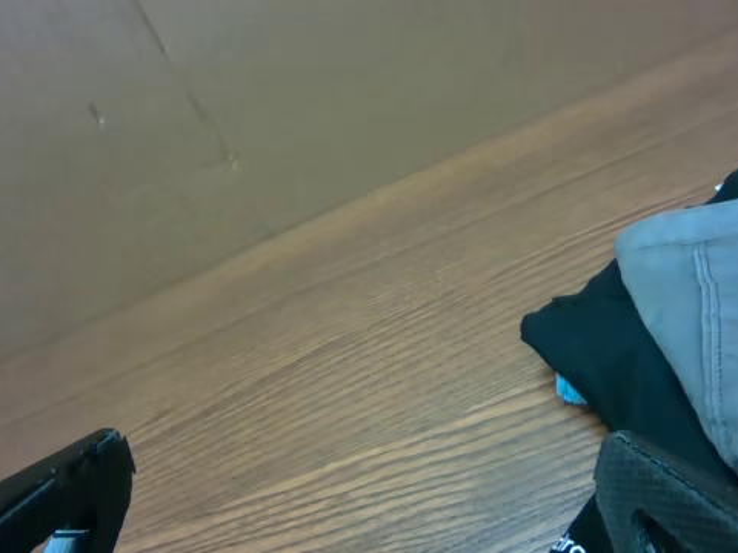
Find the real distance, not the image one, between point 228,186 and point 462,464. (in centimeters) 44.0
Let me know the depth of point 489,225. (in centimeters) 46.1
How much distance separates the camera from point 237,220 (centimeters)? 61.9
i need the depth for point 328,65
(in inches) 21.4
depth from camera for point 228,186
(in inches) 23.5
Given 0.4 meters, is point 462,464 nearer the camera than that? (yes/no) yes
